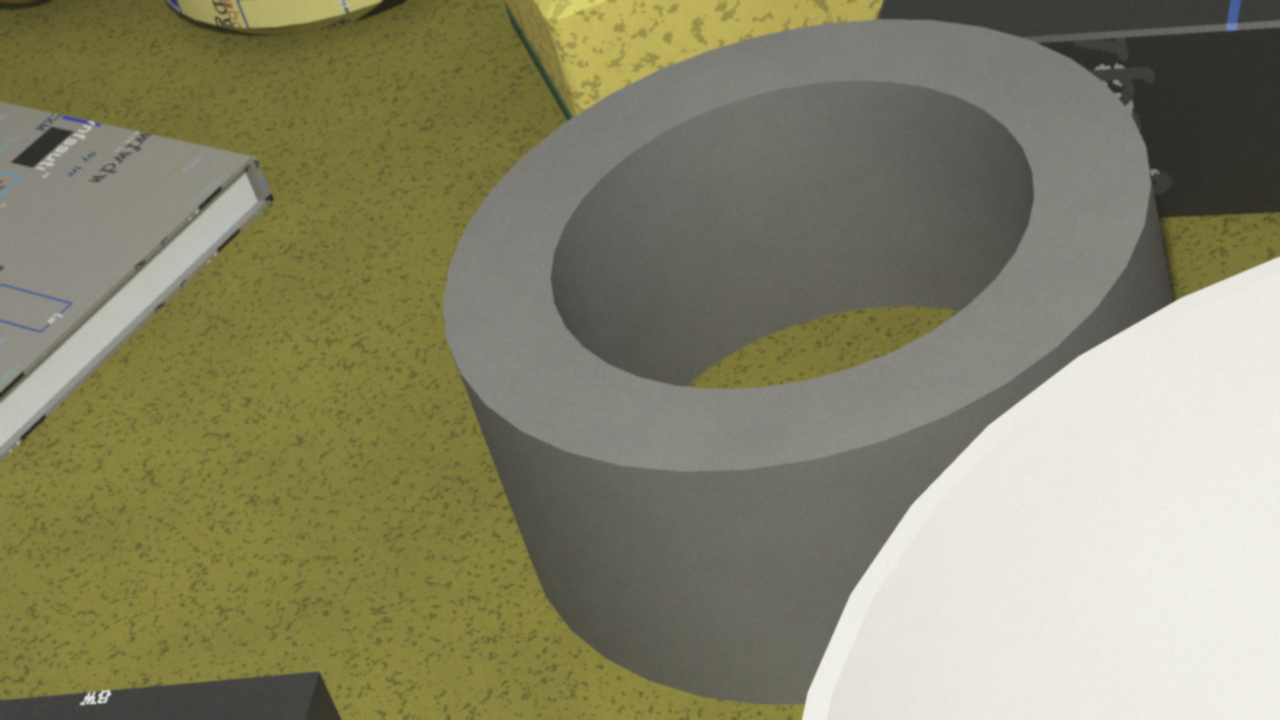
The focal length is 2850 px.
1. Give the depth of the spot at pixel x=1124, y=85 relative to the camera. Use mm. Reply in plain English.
478 mm or so.
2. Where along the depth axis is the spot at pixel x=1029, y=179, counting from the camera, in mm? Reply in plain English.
It's about 442 mm away.
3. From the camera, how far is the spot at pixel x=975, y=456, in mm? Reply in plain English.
Roughly 368 mm from the viewpoint.
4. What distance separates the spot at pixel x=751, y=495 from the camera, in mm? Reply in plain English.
The camera is 400 mm from the spot at pixel x=751, y=495.
